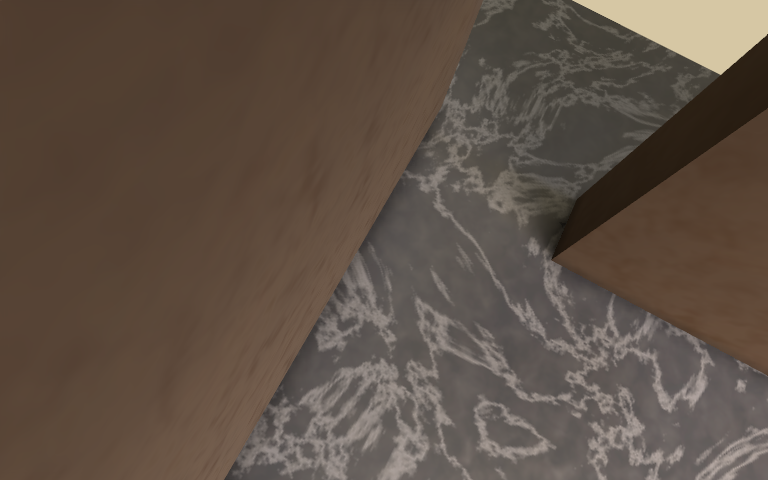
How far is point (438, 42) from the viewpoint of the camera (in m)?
0.693

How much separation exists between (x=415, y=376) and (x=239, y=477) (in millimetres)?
371

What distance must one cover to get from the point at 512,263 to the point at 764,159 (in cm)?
54.3

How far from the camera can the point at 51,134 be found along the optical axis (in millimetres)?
139

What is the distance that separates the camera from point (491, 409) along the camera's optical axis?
3.400 feet

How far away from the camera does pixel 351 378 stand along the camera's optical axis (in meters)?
1.023

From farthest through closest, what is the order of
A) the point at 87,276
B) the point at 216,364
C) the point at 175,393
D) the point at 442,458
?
the point at 442,458, the point at 216,364, the point at 175,393, the point at 87,276

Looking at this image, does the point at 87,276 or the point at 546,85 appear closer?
the point at 87,276

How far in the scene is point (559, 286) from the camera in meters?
1.140

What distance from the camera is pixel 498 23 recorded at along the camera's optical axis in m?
1.361

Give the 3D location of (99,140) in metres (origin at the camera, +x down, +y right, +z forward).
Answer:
(-0.030, -0.086, 0.158)

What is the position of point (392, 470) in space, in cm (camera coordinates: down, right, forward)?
(42.9, 1.6, 97.8)

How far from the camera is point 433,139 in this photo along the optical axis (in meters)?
1.223

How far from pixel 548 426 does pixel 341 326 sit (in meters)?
0.455

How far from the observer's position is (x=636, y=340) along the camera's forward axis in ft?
3.675

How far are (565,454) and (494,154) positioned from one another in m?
0.659

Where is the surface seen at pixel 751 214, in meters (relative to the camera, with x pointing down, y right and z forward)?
(-0.037, 0.527, 0.754)

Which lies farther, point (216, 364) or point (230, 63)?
point (216, 364)

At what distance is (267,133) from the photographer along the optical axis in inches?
11.18

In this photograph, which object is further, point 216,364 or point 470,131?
point 470,131

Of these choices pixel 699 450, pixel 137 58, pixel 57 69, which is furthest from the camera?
pixel 699 450

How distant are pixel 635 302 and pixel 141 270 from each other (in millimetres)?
1124

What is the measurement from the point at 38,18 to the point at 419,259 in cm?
101.9
